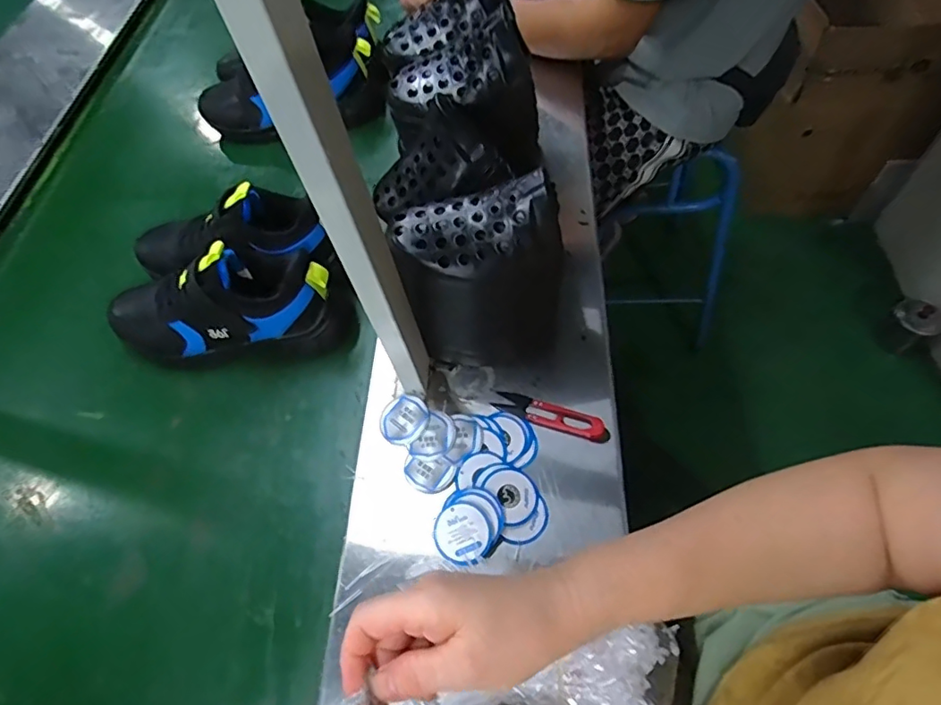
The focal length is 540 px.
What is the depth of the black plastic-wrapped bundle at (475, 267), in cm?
48.6
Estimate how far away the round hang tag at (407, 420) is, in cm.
51.8
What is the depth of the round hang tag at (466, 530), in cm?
44.8
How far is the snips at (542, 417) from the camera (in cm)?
49.7
